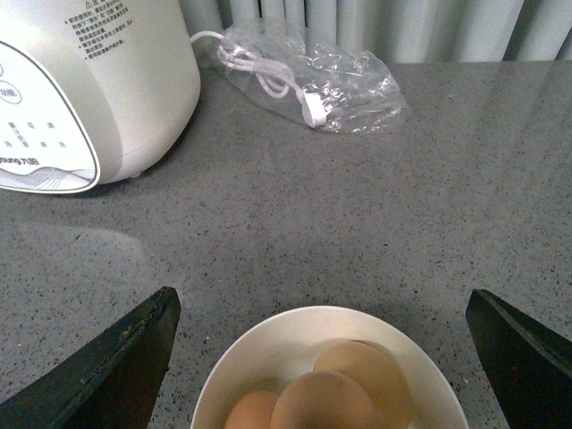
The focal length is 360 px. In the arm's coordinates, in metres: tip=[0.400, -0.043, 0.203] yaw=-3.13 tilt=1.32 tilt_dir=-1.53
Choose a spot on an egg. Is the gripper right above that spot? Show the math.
Egg: at (324, 399)
Spot straight below the gripper: (319, 365)
Offset right in the image ~ 0.001 m
Offset up in the image ~ -0.013 m
Image right, in the arm's axes = (cos(yaw), sin(yaw)) = (cos(-3.13), sin(-3.13)) = (-1.000, -0.012)
Image up, in the arm's axes = (-sin(yaw), cos(yaw)) = (0.012, -1.000)
Move = offset right * image right + offset up * image up = 0.001 * (-1.000, -0.012) + (-0.013) * (0.012, -1.000) = (-0.001, 0.013) m
New position = tip + move = (0.400, -0.043) + (-0.001, 0.013) = (0.399, -0.030) m
Distance to move = sqrt((-0.001)**2 + 0.013**2) = 0.013 m
Lined up (within 0.02 m)? 0.013 < 0.02, so yes
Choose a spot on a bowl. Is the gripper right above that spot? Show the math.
Bowl: at (279, 350)
Spot straight below the gripper: (319, 365)
Offset right in the image ~ -0.022 m
Offset up in the image ~ 0.029 m
Image right, in the arm's axes = (cos(yaw), sin(yaw)) = (cos(-3.13), sin(-3.13)) = (-1.000, -0.012)
Image up, in the arm's axes = (-sin(yaw), cos(yaw)) = (0.012, -1.000)
Move = offset right * image right + offset up * image up = -0.022 * (-1.000, -0.012) + 0.029 * (0.012, -1.000) = (0.022, -0.029) m
New position = tip + move = (0.400, -0.043) + (0.022, -0.029) = (0.422, -0.072) m
Distance to move = sqrt(0.022**2 + (-0.029)**2) = 0.036 m
Lined up (within 0.02 m)? 0.036 >= 0.02, so no
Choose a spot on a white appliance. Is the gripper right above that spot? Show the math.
White appliance: at (100, 84)
Spot straight below the gripper: (319, 365)
Offset right in the image ~ -0.143 m
Offset up in the image ~ 0.189 m
Image right, in the arm's axes = (cos(yaw), sin(yaw)) = (cos(-3.13), sin(-3.13)) = (-1.000, -0.012)
Image up, in the arm's axes = (-sin(yaw), cos(yaw)) = (0.012, -1.000)
Move = offset right * image right + offset up * image up = -0.143 * (-1.000, -0.012) + 0.189 * (0.012, -1.000) = (0.145, -0.187) m
New position = tip + move = (0.400, -0.043) + (0.145, -0.187) = (0.545, -0.230) m
Distance to move = sqrt(0.145**2 + (-0.187)**2) = 0.237 m
Lined up (within 0.02 m)? 0.237 >= 0.02, so no
